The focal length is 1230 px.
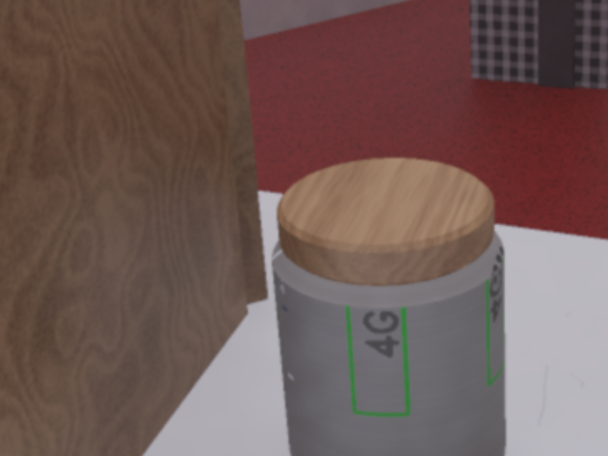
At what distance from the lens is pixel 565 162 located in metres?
2.66

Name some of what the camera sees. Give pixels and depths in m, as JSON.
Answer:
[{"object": "jar", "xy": [392, 333], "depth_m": 0.401}]

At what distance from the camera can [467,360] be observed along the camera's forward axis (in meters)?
0.41

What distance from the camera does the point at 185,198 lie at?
496 millimetres

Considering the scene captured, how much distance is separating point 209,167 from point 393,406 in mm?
149

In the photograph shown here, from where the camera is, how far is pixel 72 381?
0.42 metres

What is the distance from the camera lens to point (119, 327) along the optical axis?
0.45 metres

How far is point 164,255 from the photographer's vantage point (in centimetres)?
48.1

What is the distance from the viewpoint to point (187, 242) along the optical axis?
0.50 metres

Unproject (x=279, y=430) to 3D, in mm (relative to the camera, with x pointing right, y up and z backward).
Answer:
(-10, -79, -489)

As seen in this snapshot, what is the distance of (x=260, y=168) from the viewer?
9.014 feet

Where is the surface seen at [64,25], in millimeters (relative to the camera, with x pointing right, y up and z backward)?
(-78, 66, -394)

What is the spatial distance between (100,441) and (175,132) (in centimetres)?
12.3
